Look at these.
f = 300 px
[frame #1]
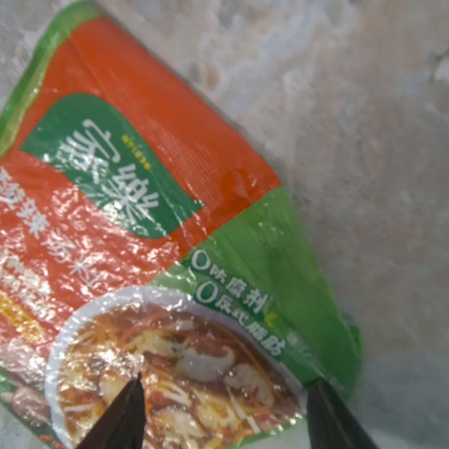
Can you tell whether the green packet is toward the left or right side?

Left

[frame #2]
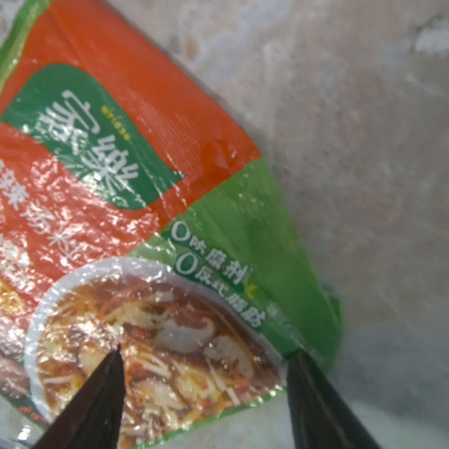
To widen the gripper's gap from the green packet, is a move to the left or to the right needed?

Right

